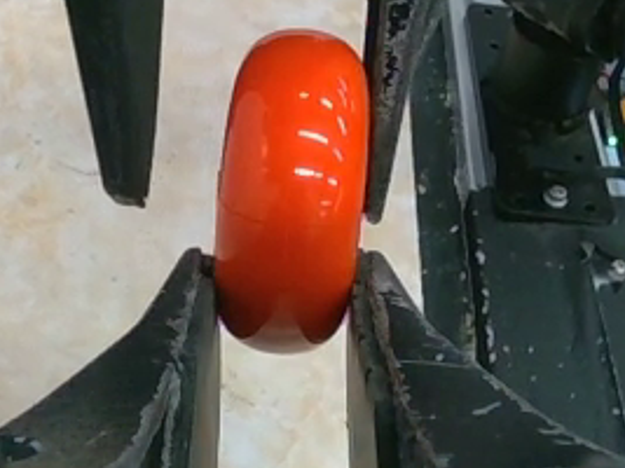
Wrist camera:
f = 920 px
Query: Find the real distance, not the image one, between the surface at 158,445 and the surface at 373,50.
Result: About 0.081m
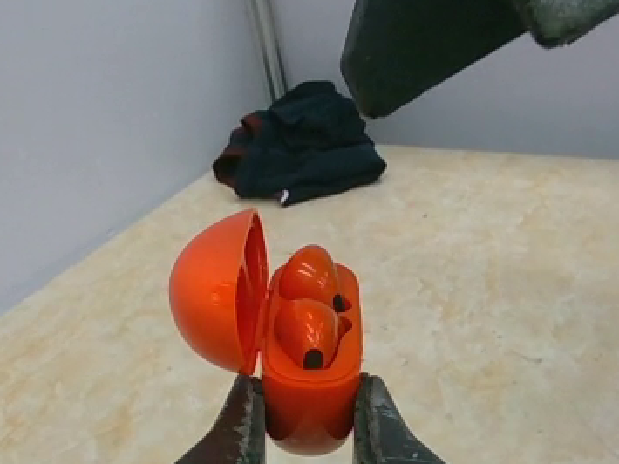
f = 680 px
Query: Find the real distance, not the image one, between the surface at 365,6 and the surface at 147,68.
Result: About 0.760m
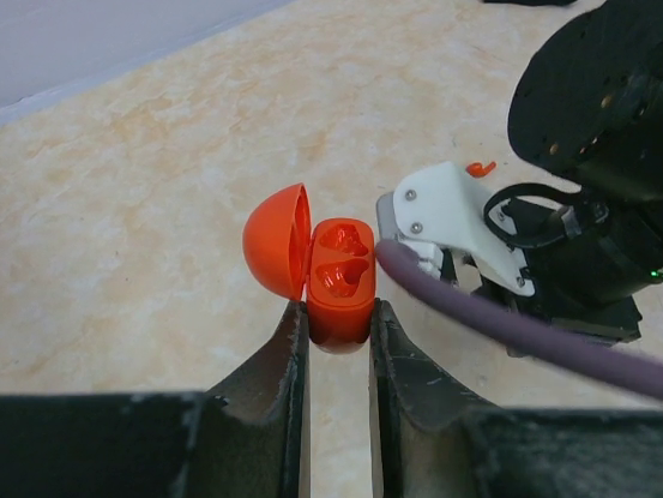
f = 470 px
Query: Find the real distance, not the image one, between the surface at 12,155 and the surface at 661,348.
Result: About 0.649m
